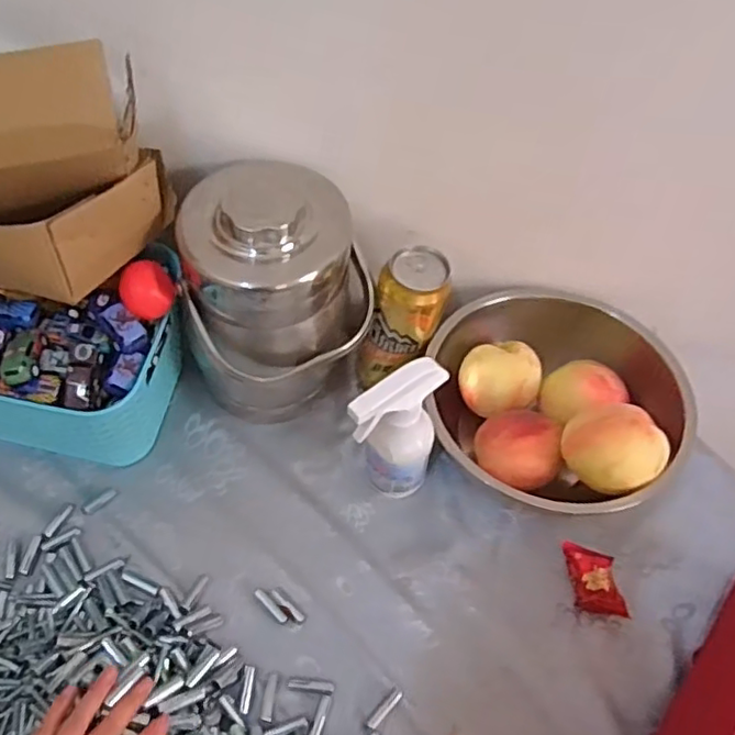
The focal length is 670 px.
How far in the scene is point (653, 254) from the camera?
75.4 centimetres

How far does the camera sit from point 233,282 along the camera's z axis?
57.5cm

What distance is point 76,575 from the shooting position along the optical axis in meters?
0.57

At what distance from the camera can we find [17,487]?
0.62 m

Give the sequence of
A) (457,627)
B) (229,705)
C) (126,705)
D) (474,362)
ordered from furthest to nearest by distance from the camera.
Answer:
(474,362) → (457,627) → (229,705) → (126,705)

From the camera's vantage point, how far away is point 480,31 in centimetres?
69.0

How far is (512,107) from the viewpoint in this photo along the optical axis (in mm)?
713

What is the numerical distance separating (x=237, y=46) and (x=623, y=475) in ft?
1.67

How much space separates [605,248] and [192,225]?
16.56 inches

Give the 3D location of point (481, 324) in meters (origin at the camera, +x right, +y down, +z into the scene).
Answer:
(0.108, -0.039, 0.718)

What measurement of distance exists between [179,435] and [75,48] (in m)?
0.37

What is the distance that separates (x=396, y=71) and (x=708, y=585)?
1.846 ft

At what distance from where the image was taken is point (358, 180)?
2.330 ft

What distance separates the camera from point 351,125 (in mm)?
693

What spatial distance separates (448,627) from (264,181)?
1.385ft

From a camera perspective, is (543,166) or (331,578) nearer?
(331,578)

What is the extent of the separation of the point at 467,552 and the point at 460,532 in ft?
0.07

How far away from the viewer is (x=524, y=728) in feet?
1.86

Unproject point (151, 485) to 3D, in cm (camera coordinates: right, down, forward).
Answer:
(-22.2, 12.1, 64.3)

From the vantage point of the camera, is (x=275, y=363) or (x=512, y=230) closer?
(x=275, y=363)

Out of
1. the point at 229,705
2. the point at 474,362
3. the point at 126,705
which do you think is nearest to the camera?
the point at 126,705

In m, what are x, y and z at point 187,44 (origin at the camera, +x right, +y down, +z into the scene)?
(-0.167, -0.287, 0.612)
